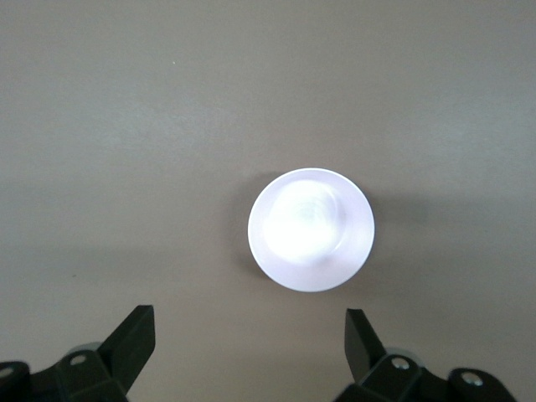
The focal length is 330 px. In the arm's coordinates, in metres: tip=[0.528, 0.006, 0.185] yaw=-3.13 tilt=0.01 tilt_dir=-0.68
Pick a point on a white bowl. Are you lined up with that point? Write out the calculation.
White bowl: at (311, 219)
Going straight down, the gripper lands at: (262, 252)
Gap right in the picture ≈ 0.053 m
Gap up in the picture ≈ 0.029 m
Picture right, in the arm's axes = (cos(yaw), sin(yaw)) = (cos(-3.13), sin(-3.13)) = (-1.000, -0.012)
Picture up, in the arm's axes = (-sin(yaw), cos(yaw)) = (0.012, -1.000)
Move = gap right · picture right + gap up · picture up = 0.053 · (-1.000, -0.012) + 0.029 · (0.012, -1.000) = (-0.053, -0.030) m
Target = tip + move = (0.528, 0.006) + (-0.053, -0.030) = (0.475, -0.024) m
Distance to move = √((-0.053)² + (-0.030)²) = 0.061 m
Lined up (within 0.02 m)? 0.061 ≥ 0.02, so no
